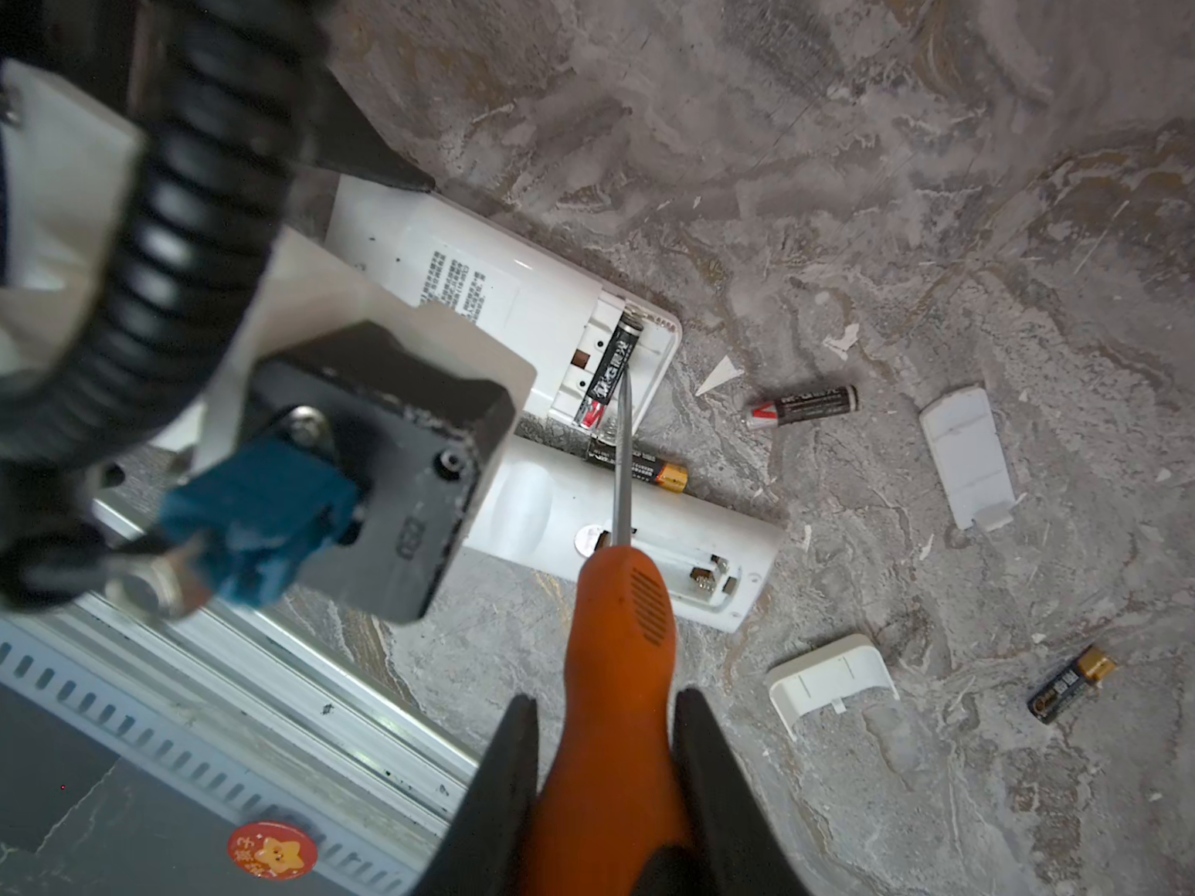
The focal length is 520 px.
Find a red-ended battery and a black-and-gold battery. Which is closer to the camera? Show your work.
Red-ended battery: pixel (802, 405), depth ≈ 20.7 cm
Black-and-gold battery: pixel (1068, 687), depth ≈ 25.4 cm
Depths: 20.7 < 25.4
Answer: red-ended battery
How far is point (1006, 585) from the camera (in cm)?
24.0
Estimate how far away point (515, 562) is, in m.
0.239
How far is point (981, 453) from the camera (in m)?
0.213
